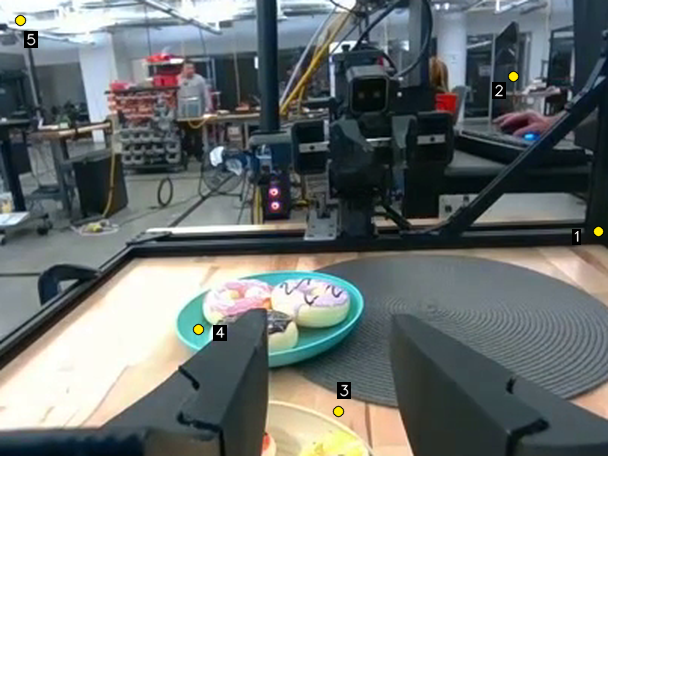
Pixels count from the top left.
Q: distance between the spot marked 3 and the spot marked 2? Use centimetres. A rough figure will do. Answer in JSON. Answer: {"answer_cm": 415}
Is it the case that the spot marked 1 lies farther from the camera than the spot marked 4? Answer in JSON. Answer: {"answer": true}
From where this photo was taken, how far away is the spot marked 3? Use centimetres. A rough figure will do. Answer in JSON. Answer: {"answer_cm": 35}
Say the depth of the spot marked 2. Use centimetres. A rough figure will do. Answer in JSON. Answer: {"answer_cm": 393}
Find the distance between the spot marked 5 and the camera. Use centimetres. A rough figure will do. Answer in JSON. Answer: {"answer_cm": 427}
